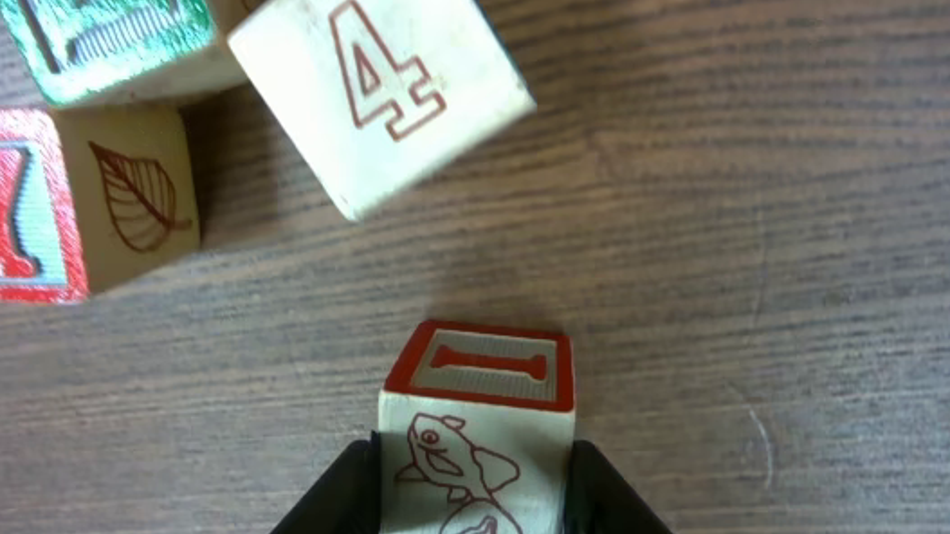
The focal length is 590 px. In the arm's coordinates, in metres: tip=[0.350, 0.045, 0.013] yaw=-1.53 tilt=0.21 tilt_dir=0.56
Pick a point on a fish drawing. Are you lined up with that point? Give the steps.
Fish drawing: pixel (453, 464)
Going straight down, the gripper lands at: (472, 469)
Offset right in the picture ≈ -0.003 m
Offset up in the picture ≈ 0.004 m
Picture right, in the arm's axes = (cos(yaw), sin(yaw)) = (cos(-1.53), sin(-1.53)) = (0.041, -0.999)
Picture up, in the arm's axes = (-sin(yaw), cos(yaw)) = (0.999, 0.041)
Move = offset right · picture right + offset up · picture up = -0.003 · (0.041, -0.999) + 0.004 · (0.999, 0.041) = (0.004, 0.003) m
Target = tip + move = (0.350, 0.045) + (0.004, 0.003) = (0.354, 0.048) m
Length of the move = √(0.004² + 0.003²) = 0.005 m
Lined up (within 0.02 m)? 0.005 < 0.02, so yes
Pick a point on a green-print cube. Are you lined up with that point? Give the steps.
Green-print cube: pixel (125, 2)
Going straight down, the gripper lands at: (472, 469)
Offset right in the picture ≈ -0.046 m
Offset up in the picture ≈ 0.071 m
Picture right, in the arm's axes = (cos(yaw), sin(yaw)) = (cos(-1.53), sin(-1.53)) = (0.041, -0.999)
Picture up, in the arm's axes = (-sin(yaw), cos(yaw)) = (0.999, 0.041)
Move = offset right · picture right + offset up · picture up = -0.046 · (0.041, -0.999) + 0.071 · (0.999, 0.041) = (0.069, 0.049) m
Target = tip + move = (0.350, 0.045) + (0.069, 0.049) = (0.419, 0.094) m
Length of the move = √(0.069² + 0.049²) = 0.085 m
Lined up (within 0.02 m)? 0.085 ≥ 0.02, so no
